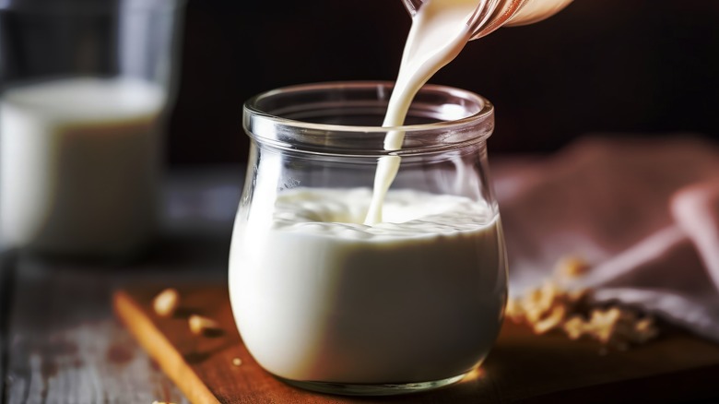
> The clear glass jar at pixel 356,267 width in inches?
3.0 in
> Estimate, in the real 3D scene, the distance from the jar base at pixel 371,386 to the clear glass jar at pixel 356,267. Answer in inches.
1.5 in
> How long is the jar rim at pixel 373,101 physically in inches?
2.9 in
> how long is the jar lip at pixel 367,128 actually, not in the image
Answer in inches.
2.8 in
> What's the depth to the clear glass jar at pixel 356,267 in inches?
16.5 in
> The jar base at pixel 371,386 — how long is it in inches?
2.1 in
